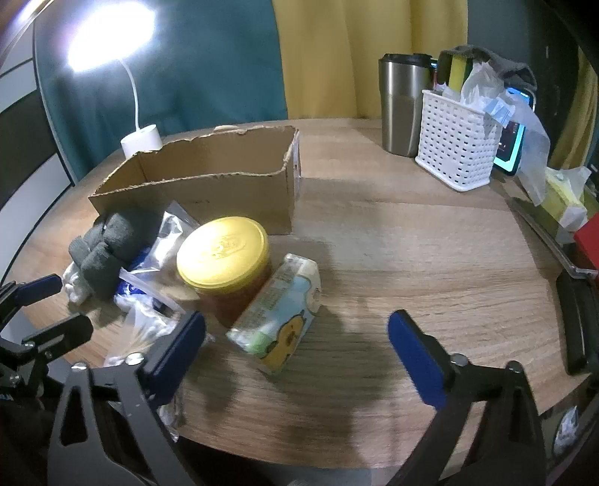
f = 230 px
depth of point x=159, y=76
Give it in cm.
39.9
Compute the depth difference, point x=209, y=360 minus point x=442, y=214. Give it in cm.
-7.9
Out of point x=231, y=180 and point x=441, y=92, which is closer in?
point x=231, y=180
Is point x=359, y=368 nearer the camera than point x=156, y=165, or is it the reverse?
point x=359, y=368
